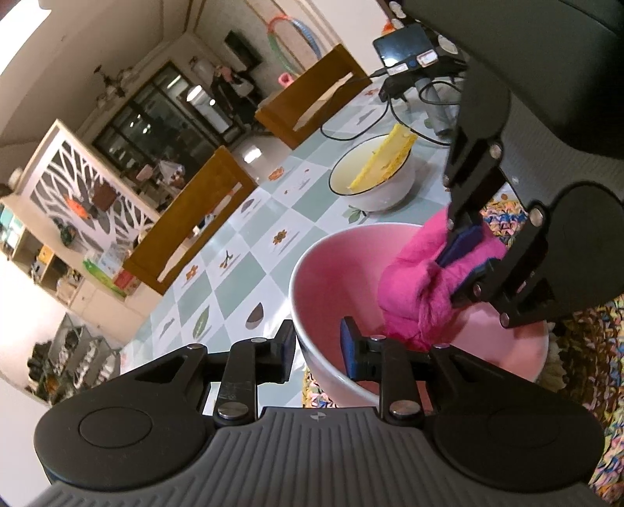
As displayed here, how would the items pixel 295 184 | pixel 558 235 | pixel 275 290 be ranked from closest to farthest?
1. pixel 558 235
2. pixel 275 290
3. pixel 295 184

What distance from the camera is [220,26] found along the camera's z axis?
292.0cm

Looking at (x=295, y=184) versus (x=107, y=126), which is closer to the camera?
(x=295, y=184)

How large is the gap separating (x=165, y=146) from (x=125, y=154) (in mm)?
728

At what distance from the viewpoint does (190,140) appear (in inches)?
168.25

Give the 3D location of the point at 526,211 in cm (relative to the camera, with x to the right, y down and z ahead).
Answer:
(8.7, -1.9, 10.1)

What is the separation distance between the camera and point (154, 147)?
402.3 centimetres

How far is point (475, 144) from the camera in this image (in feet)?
0.427

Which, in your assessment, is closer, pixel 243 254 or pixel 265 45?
pixel 243 254

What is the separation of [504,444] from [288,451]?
0.138 feet

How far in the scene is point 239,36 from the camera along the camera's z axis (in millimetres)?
2904

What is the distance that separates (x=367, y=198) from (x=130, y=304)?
8.415ft

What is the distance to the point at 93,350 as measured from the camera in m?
1.952

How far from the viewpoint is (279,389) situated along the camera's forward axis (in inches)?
11.54

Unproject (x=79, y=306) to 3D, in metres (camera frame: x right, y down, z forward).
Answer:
(-2.124, 0.445, 1.893)

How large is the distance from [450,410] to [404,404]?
1.2 cm

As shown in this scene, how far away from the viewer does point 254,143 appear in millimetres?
4031

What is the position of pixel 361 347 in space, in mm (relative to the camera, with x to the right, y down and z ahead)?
(17, 37, 115)

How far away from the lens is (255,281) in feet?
1.462

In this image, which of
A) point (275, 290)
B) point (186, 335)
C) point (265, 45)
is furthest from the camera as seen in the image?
point (265, 45)

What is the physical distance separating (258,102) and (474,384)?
15.802ft

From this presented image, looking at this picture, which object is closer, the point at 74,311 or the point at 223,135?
the point at 74,311

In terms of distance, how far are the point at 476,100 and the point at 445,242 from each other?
0.323 feet
